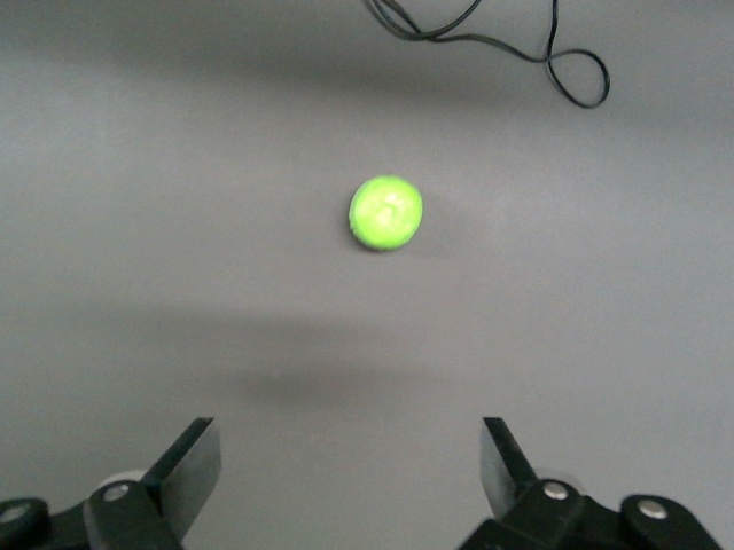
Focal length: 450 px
> How much distance separates the camera from the spot at (x=596, y=430)? [cm]
50.2
> depth from camera for the spot at (x=442, y=210)
[cm]
47.1
> Need depth of the spot at (x=693, y=236) from the camera. [cm]
47.5
